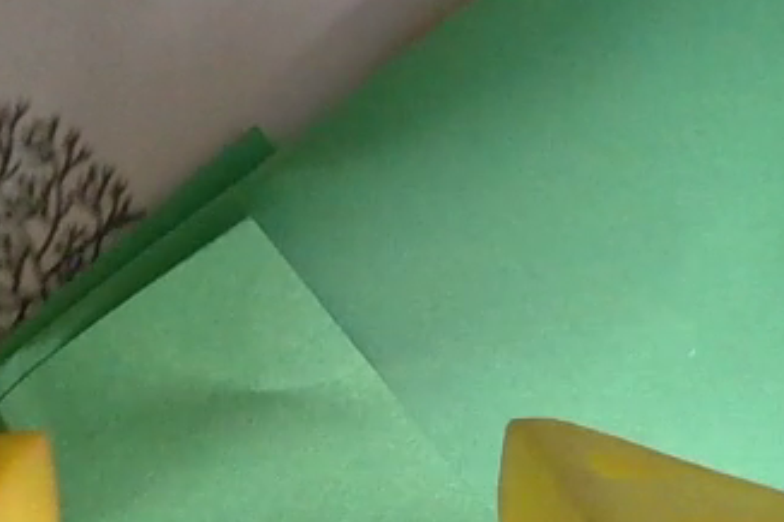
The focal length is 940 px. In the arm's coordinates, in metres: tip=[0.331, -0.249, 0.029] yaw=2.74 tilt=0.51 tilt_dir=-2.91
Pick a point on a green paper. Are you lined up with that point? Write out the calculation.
Green paper: pixel (667, 200)
Where the gripper would land: (252, 442)
Offset right in the image ≈ 0.052 m
Offset up in the image ≈ 0.022 m
Image right, in the arm's axes = (cos(yaw), sin(yaw)) = (cos(2.74), sin(2.74)) = (-0.920, 0.391)
Image up, in the arm's axes = (-sin(yaw), cos(yaw)) = (-0.391, -0.920)
Move = offset right * image right + offset up * image up = 0.052 * (-0.920, 0.391) + 0.022 * (-0.391, -0.920) = (-0.056, 0.000) m
New position = tip + move = (0.331, -0.249) + (-0.056, 0.000) = (0.275, -0.249) m
Length of the move = sqrt((-0.056)^2 + 0.000^2) = 0.056 m
Lined up (within 0.02 m)? 0.056 >= 0.02, so no
